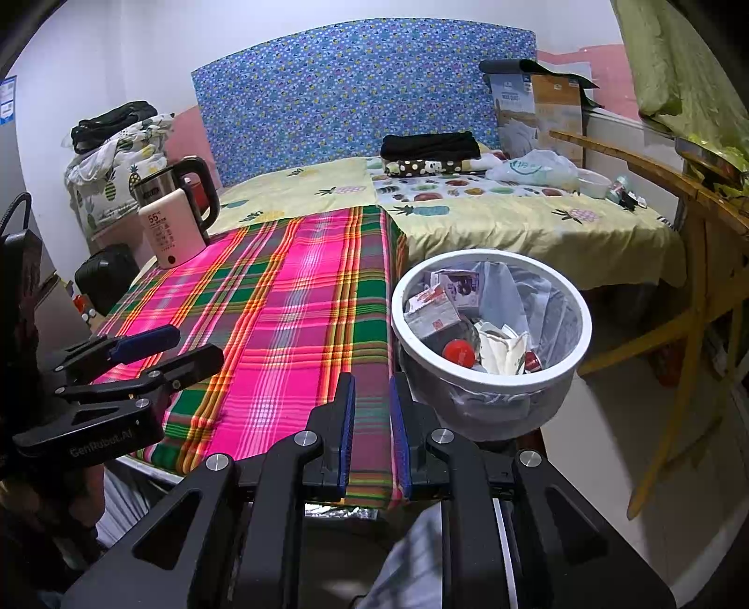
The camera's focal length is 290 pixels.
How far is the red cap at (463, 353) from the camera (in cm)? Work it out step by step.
Real size: about 3.3 cm
Endpoints: (445, 344), (476, 360)
Size in the image = sqrt((476 - 445)^2 + (360 - 344)^2) = 35 px
Distance = focal length * real size / size in the image = 290 * 3.3 / 35 = 27.3 cm
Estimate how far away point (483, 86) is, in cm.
107.8
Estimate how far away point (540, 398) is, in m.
0.24
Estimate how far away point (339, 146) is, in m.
1.35
